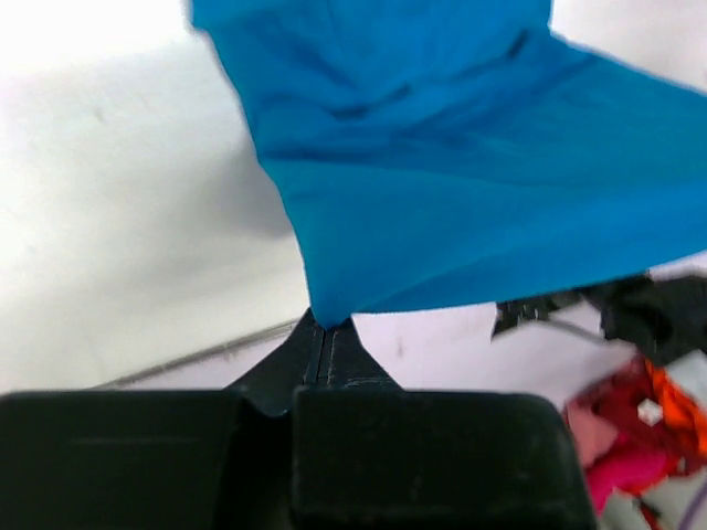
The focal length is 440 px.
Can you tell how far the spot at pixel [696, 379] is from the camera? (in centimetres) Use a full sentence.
The spot at pixel [696, 379] has a depth from the camera of 36.1 centimetres.
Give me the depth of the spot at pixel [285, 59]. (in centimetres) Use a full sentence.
The distance between the lens and the spot at pixel [285, 59] is 24.9 centimetres.
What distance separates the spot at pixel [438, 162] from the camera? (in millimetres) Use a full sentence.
From the lens, the spot at pixel [438, 162] is about 251 millimetres away.
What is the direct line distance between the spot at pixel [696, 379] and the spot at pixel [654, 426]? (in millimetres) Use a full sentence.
The distance of the spot at pixel [696, 379] from the spot at pixel [654, 426] is about 331 millimetres.
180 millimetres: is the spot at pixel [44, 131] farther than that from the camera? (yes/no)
yes
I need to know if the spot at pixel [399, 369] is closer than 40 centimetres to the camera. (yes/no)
no
